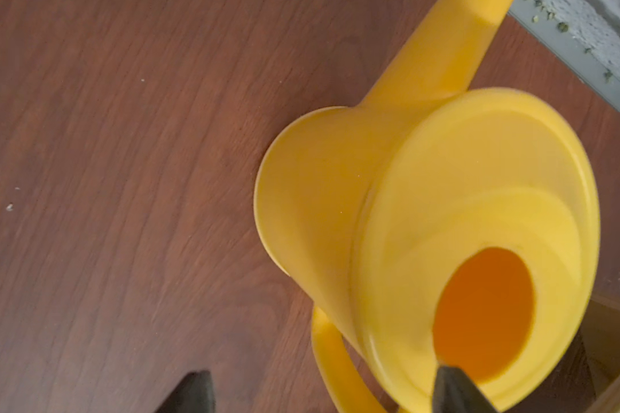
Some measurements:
The approach depth from the fingertips to the watering can at pixel 440,227 is about 20 millimetres.
The end effector points straight at the watering can at pixel 440,227 after shifting 29 millimetres right and 29 millimetres up.
